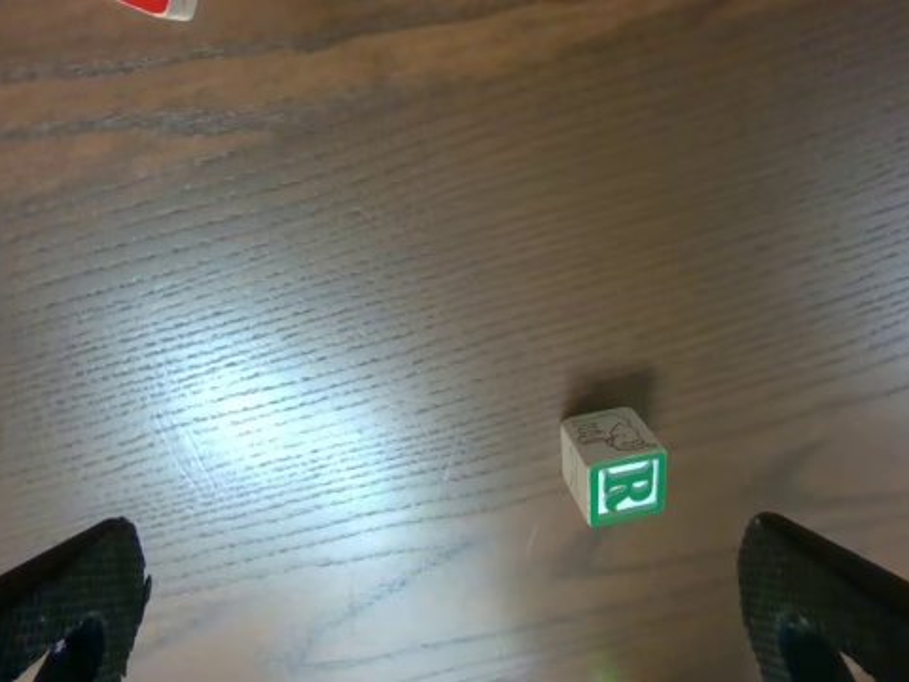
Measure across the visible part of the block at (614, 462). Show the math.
True span ≈ 4.1 cm
Edges: (604, 412), (626, 520)
Apparent span = sqrt((626 - 604)^2 + (520 - 412)^2) = 110 px
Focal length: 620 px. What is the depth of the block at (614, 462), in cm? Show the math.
Depth = focal length * true span / apparent span = 620 * 4.1 / 110 = 23.1 cm
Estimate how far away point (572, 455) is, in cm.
23.5
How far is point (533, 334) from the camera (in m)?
0.227
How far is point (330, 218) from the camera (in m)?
0.198
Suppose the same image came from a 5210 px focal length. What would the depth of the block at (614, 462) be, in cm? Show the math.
Depth = focal length * true span / apparent span = 5210 * 4.1 / 110 = 194.2 cm
